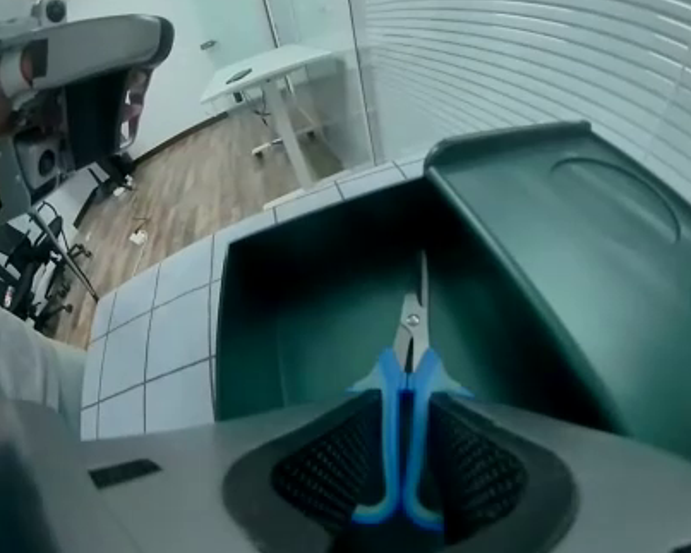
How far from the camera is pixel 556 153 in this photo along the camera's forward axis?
0.381ft

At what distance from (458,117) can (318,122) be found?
1800 millimetres

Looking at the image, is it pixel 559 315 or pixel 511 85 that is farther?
pixel 511 85

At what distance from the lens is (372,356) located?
5.84 inches

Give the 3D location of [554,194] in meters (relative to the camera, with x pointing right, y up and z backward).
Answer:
(0.104, 0.042, -0.099)

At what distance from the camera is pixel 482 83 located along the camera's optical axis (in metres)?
0.36

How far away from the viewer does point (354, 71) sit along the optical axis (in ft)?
2.80

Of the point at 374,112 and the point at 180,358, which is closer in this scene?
the point at 180,358

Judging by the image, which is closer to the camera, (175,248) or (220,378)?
(220,378)

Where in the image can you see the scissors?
(403, 416)

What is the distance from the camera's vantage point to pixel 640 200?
0.08 meters

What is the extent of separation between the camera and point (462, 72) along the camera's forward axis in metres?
0.40

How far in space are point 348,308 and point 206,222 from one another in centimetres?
190.3

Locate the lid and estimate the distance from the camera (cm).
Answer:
[631,285], 6.3 cm

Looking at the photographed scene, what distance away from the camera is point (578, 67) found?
0.19 meters

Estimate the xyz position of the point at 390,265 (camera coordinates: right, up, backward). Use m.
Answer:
(0.030, 0.008, -0.175)

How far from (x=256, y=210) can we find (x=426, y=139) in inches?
51.36

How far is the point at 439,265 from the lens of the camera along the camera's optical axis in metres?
0.16

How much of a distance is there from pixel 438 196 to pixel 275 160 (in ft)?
7.17
